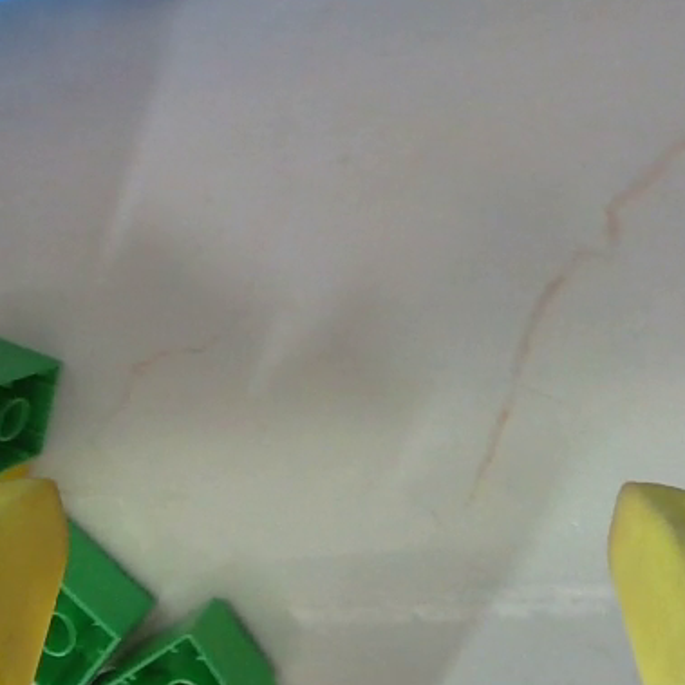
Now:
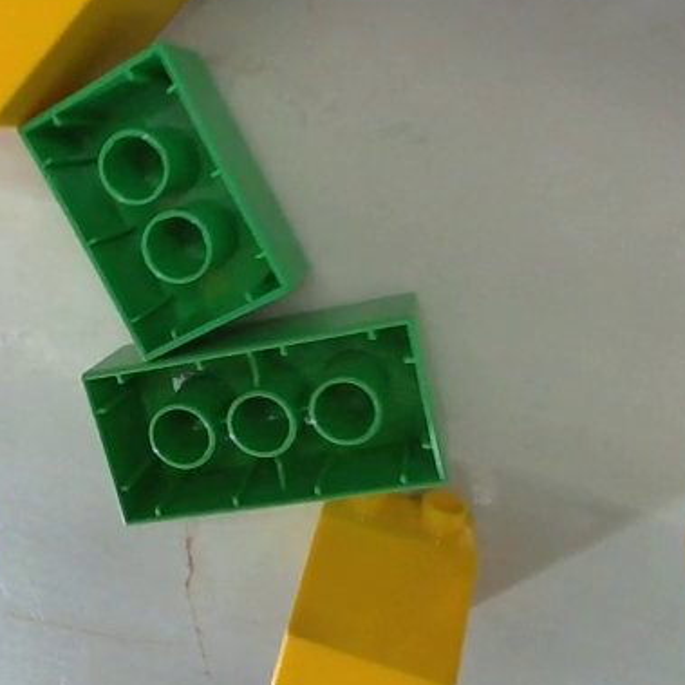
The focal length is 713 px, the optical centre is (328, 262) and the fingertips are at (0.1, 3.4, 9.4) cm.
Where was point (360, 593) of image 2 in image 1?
out of view
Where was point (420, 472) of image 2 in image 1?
out of view
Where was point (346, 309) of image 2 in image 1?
[176, 624]
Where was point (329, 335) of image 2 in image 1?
[154, 656]
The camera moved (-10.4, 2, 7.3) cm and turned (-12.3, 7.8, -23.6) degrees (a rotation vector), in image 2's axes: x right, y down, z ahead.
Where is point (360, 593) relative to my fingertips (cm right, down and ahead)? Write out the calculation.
Match in image 1: out of view, so can't triangulate
Depth by eye ~ 13.2 cm
Right of the camera = (x - centre x) * depth / focal length = (360 - 328) * 13.2 / 713 = 0.6 cm
Down from the camera = (y - centre y) * depth / focal length = (593 - 262) * 13.2 / 713 = 6.1 cm
From the fingertips = (right, down, depth) - fingertips = (0.6, 6.1, 13.2) - (0.1, 3.4, 9.4) = (0.5, 2.7, 3.8) cm
Between the fingers? no
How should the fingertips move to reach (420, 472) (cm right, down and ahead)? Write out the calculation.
Match in image 1: out of view, so can't triangulate
Depth by eye ~ 12.9 cm
Right of the camera = (x - centre x) * depth / focal length = (420 - 328) * 12.9 / 713 = 1.7 cm
Down from the camera = (y - centre y) * depth / focal length = (472 - 262) * 12.9 / 713 = 3.8 cm
From the fingertips = (right, down, depth) - fingertips = (1.7, 3.8, 12.9) - (0.1, 3.4, 9.4) = (1.6, 0.4, 3.5) cm
Between the fingers? no
